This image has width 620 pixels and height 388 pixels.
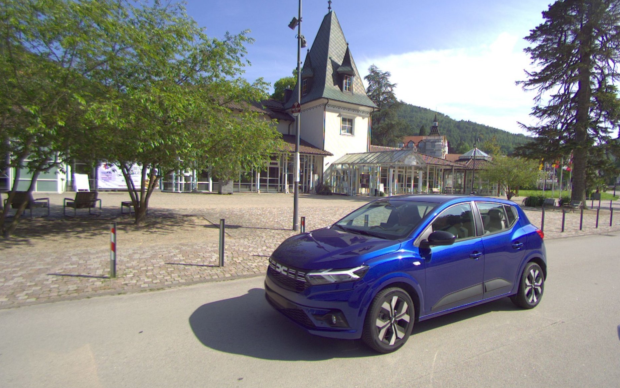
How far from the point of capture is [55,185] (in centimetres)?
1795

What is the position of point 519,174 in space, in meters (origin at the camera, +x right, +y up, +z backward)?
(20.96, 1.86, -32.56)

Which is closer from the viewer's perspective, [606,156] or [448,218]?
[448,218]

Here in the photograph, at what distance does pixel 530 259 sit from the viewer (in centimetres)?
447

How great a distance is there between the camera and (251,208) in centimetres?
1404

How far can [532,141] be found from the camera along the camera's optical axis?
28.2 m

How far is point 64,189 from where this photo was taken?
19.2 m

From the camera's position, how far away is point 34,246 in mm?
6786

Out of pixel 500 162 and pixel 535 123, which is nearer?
pixel 535 123

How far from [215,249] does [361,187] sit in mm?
26353

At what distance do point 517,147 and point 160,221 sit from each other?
27284mm

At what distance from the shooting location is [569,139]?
23910mm

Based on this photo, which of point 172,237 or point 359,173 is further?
point 359,173

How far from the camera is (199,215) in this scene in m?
11.8

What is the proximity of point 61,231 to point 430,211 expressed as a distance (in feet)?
27.7

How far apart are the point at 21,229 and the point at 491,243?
396 inches

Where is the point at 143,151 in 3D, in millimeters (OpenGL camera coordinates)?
(-4566, 1121, -9084)

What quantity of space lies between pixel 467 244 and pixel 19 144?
31.4 feet

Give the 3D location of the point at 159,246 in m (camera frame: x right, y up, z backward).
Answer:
(-3.28, -1.10, -7.19)

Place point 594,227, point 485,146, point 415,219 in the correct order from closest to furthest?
1. point 415,219
2. point 594,227
3. point 485,146

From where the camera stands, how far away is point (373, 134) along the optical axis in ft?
178

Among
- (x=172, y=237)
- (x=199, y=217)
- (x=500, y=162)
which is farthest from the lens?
(x=500, y=162)

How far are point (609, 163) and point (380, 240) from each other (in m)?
31.0
